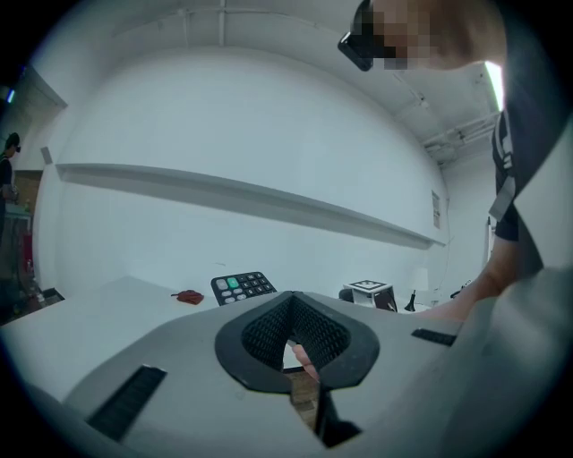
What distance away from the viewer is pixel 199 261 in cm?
68.3

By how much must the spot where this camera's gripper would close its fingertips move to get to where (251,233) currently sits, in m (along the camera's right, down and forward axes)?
(-0.219, -0.025, 0.654)

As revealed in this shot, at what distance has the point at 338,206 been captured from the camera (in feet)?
2.508

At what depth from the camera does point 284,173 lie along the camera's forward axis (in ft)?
2.200

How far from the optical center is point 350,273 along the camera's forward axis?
3.109 feet

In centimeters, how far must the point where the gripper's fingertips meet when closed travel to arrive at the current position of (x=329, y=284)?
91.1

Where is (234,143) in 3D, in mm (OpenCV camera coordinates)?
(-274, -435, 601)

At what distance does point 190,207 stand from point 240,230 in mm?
322

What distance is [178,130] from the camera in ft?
1.679

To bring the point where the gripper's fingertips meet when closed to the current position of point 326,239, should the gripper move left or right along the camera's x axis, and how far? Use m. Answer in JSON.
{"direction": "right", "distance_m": 0.252}

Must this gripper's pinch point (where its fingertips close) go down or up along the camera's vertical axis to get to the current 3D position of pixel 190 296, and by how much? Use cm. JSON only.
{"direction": "down", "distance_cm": 32.1}

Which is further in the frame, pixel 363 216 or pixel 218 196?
pixel 363 216

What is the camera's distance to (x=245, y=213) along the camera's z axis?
0.754 metres

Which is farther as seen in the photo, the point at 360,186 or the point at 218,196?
the point at 360,186

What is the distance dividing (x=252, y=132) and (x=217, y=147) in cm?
20.0

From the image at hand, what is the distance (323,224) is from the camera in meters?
0.881

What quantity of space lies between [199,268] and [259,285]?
65.2cm

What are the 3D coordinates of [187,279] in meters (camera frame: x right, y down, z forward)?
(-0.588, 0.304, 0.661)

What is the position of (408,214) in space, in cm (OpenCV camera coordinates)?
(109.0, -12.5, 97.5)

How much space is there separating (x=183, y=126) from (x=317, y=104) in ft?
2.844

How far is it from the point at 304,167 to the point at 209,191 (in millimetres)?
551

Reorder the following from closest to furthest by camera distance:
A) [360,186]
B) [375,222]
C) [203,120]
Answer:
[203,120], [360,186], [375,222]

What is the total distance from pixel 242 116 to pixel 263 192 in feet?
1.510

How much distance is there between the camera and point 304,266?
852mm

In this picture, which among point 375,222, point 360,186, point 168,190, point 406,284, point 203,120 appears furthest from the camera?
point 406,284

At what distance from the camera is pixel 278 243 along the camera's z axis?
80.7 centimetres

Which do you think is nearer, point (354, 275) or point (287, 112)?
point (287, 112)
